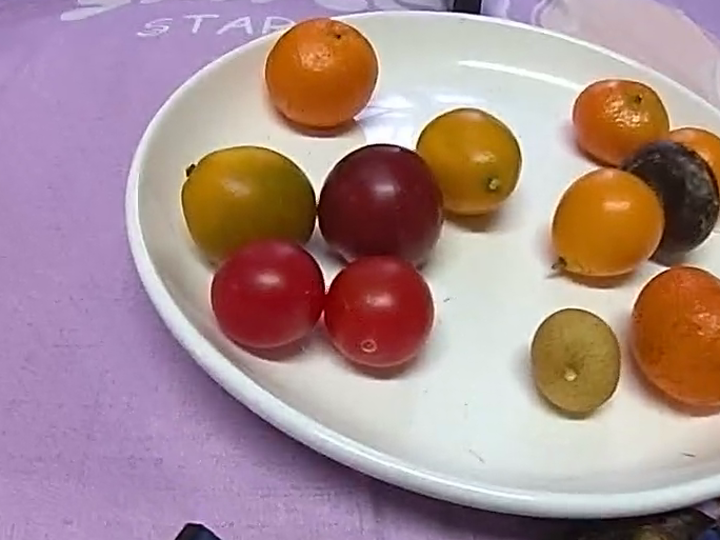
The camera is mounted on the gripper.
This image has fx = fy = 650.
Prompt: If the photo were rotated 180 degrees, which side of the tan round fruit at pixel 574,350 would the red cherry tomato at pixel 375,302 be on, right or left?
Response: Right.

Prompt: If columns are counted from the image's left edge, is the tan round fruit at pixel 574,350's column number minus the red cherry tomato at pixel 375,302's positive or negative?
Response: Positive.

